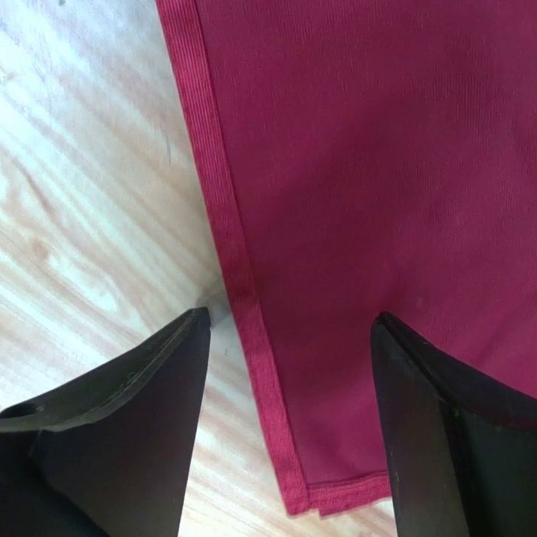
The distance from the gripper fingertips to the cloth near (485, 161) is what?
It's 8 cm.

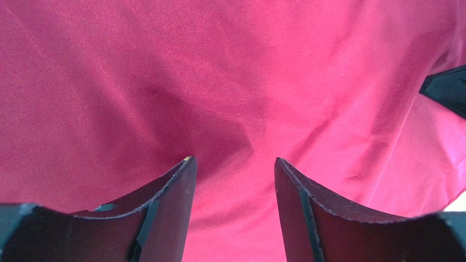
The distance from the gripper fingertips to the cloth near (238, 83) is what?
It's 5 cm.

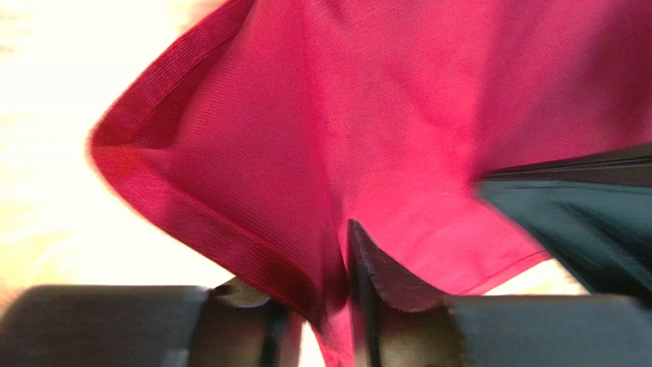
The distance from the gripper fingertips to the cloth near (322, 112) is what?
It's 5 cm.

